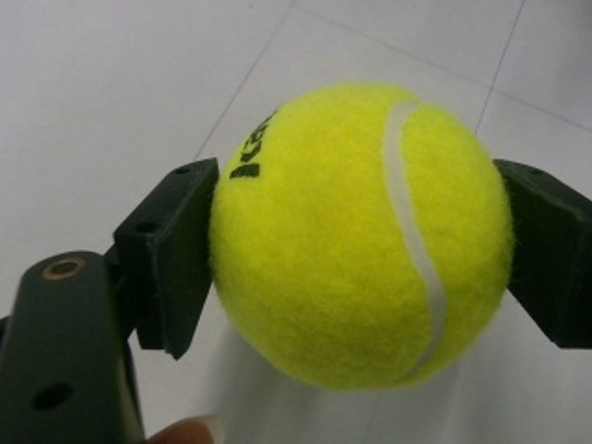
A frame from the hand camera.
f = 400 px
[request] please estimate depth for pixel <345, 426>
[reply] about 12.3cm
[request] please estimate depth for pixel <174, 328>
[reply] about 8.3cm
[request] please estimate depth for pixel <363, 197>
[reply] about 7.2cm
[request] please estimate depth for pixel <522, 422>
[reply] about 12.3cm
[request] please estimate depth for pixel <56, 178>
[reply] about 14.8cm
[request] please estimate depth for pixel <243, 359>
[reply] about 12.9cm
